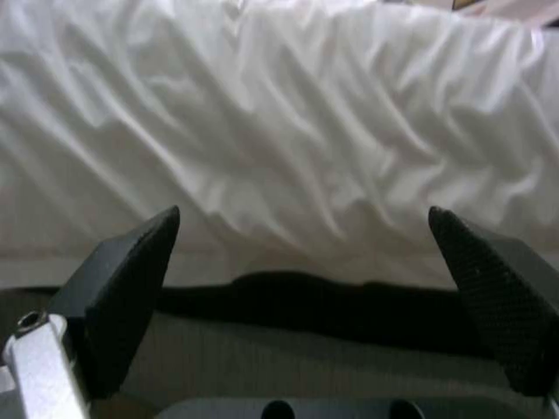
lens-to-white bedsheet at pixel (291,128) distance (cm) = 31
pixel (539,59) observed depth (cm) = 30
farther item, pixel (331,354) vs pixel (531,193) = pixel (331,354)
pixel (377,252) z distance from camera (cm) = 33
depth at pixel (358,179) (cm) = 31
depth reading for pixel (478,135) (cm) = 30
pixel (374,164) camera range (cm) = 31
